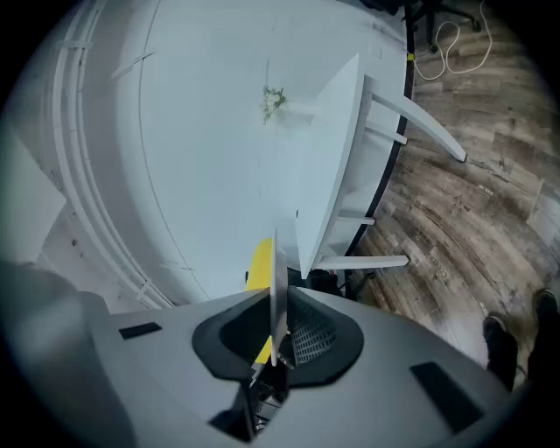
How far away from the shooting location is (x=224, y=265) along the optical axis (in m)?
1.632

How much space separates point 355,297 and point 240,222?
1.404 meters

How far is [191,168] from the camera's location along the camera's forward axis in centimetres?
92.0

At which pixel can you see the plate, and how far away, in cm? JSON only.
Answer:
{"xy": [276, 294], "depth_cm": 10.0}

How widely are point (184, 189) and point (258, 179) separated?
2.312ft

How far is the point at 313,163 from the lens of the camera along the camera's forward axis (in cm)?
62.9

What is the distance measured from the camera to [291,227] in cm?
126.8

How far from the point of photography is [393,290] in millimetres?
816

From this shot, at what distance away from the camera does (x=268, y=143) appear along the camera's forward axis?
33.40 inches

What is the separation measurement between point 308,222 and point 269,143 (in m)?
0.626

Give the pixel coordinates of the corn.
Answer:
(259,262)

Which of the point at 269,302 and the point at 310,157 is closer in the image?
the point at 269,302

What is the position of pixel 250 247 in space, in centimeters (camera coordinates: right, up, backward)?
(-35.3, -26.8, -143.0)

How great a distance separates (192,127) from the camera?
2.429 feet

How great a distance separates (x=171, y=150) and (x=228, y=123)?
1.811 feet

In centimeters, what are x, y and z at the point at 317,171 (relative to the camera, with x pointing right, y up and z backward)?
(15.6, 23.4, -56.6)

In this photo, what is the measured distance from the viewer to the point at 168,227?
1.271 m

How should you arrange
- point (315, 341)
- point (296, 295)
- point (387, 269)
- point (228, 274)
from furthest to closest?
1. point (228, 274)
2. point (387, 269)
3. point (296, 295)
4. point (315, 341)

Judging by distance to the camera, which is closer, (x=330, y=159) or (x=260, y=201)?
(x=330, y=159)
